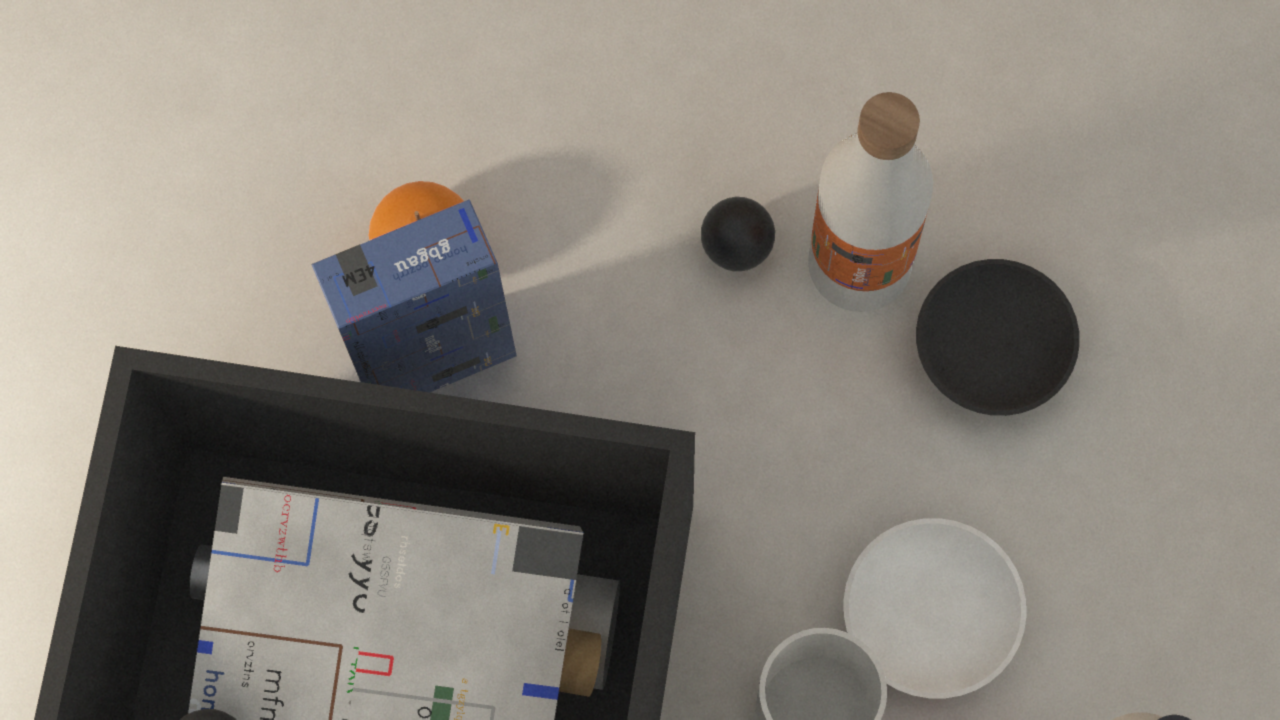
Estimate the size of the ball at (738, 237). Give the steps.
Physical span ≈ 4.2 cm
Edges: (738, 197), (738, 271)
Span in pixels = 271 − 197 = 74 px
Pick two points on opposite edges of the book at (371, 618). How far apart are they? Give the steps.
Physical span ≈ 18.5 cm
Edges: (205, 595), (565, 645)
Span in pixels = √((565 − 205)² + (645 − 595)²) = 363 px
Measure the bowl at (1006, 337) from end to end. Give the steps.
Physical span ≈ 9.2 cm
Edges: (916, 337), (1079, 337)
Span in pixels = 1079 − 916 = 163 px
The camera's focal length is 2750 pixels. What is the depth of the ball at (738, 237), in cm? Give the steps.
Depth = focal length × physical span / span in pixels = 2750 × 4.2 / 74 = 156.1 cm
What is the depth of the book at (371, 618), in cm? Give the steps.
Depth = focal length × physical span / span in pixels = 2750 × 18.5 / 363 = 140.2 cm
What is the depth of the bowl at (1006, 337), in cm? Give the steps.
Depth = focal length × physical span / span in pixels = 2750 × 9.2 / 163 = 155.2 cm
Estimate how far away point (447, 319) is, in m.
1.46
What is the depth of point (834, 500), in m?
1.55
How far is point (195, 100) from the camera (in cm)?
162.6
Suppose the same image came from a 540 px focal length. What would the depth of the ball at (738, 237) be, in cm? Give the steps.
Depth = focal length × physical span / span in pixels = 540 × 4.2 / 74 = 30.6 cm
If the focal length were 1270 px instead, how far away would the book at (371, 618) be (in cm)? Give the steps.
Depth = focal length × physical span / span in pixels = 1270 × 18.5 / 363 = 64.7 cm
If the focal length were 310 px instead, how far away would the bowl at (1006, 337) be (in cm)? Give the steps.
Depth = focal length × physical span / span in pixels = 310 × 9.2 / 163 = 17.5 cm
